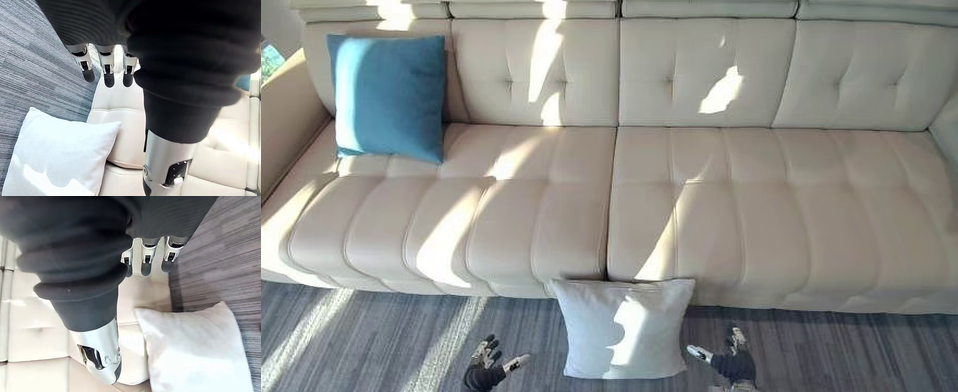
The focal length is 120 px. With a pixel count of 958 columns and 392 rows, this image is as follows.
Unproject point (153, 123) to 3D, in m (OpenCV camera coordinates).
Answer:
(0.014, 0.016, 0.076)

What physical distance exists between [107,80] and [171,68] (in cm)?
13.4

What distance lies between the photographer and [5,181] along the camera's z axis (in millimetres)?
435

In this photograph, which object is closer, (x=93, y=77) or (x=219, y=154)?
(x=93, y=77)

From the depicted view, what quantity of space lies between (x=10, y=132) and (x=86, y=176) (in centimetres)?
34.1

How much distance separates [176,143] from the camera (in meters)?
0.072

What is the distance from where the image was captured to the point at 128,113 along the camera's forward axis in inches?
19.17

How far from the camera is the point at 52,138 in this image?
0.424 metres

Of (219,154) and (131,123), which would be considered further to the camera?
(219,154)

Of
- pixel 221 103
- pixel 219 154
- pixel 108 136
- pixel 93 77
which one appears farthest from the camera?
pixel 219 154

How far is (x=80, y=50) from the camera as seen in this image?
0.111 metres

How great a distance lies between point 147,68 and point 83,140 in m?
0.390

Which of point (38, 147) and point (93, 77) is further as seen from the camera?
point (38, 147)

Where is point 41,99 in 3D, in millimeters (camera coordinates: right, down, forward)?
(-372, 8, 535)

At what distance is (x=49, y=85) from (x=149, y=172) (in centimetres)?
60.6

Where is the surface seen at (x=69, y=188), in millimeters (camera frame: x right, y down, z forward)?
(-171, 254, 347)

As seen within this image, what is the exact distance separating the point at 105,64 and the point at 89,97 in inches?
22.26

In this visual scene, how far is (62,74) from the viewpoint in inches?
23.39

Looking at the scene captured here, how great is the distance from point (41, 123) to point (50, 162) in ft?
0.520

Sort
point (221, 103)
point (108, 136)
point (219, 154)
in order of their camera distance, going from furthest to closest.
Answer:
point (219, 154)
point (108, 136)
point (221, 103)

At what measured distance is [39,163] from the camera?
0.400 metres

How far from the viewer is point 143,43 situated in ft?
0.216

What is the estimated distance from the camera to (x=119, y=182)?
38.5 centimetres
